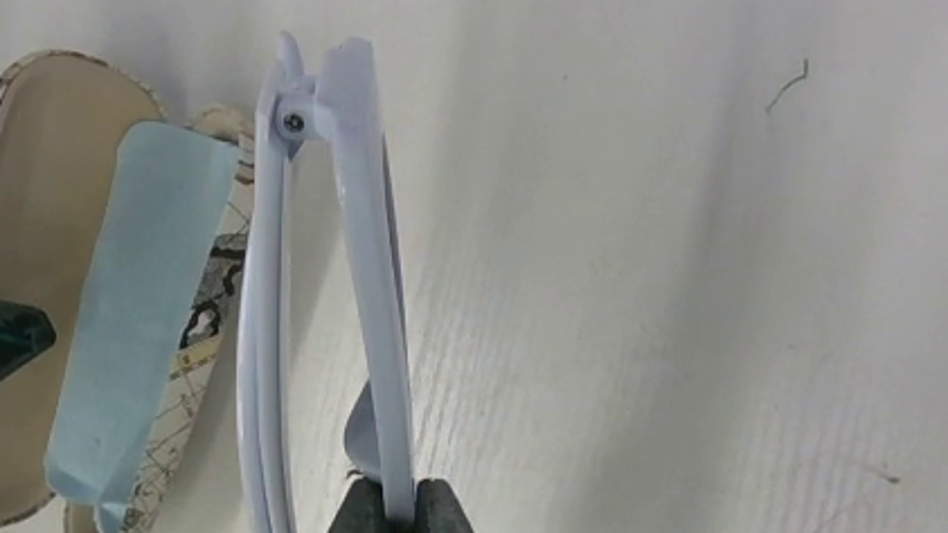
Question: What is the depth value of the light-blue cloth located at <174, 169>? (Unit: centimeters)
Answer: 27.9 centimeters, roughly.

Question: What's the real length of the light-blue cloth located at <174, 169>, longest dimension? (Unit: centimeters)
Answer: around 12.6 centimeters

